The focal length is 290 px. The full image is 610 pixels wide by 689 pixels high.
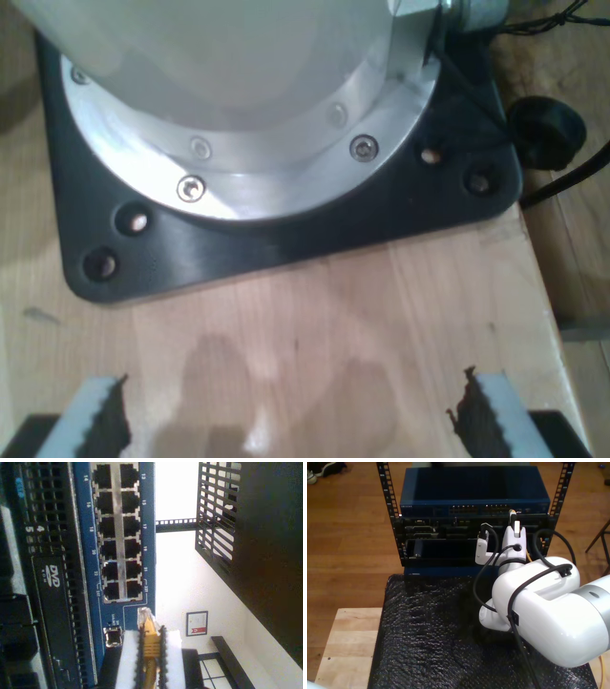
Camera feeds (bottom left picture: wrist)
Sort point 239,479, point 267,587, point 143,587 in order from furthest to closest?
point 239,479 → point 267,587 → point 143,587

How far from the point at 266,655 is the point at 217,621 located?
21.47 inches

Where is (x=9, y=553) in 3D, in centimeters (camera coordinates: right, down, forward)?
(-7.5, -1.1, 14.9)

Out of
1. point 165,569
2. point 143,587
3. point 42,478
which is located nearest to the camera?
point 42,478

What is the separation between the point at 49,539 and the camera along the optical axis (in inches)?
6.06

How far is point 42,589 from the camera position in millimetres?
164

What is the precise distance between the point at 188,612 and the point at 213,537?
7.972ft

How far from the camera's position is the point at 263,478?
32.5 centimetres

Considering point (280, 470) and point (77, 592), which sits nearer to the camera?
point (77, 592)

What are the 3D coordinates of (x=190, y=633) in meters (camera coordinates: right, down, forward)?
(0.364, 0.600, 2.957)

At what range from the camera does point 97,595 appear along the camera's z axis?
0.596ft

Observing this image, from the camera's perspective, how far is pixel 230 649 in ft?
9.69

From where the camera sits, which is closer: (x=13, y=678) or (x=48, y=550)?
(x=48, y=550)

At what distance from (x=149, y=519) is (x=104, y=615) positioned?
0.07 meters

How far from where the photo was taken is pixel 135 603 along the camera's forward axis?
191 mm

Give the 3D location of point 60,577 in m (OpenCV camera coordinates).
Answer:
(-0.053, 0.002, 0.163)

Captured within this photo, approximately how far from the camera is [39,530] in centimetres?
15.0

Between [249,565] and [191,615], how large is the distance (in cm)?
256.4

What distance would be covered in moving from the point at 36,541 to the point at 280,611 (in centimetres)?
26.1

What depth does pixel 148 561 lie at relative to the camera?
0.18m

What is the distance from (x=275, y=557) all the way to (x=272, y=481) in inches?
3.20

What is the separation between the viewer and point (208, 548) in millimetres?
536
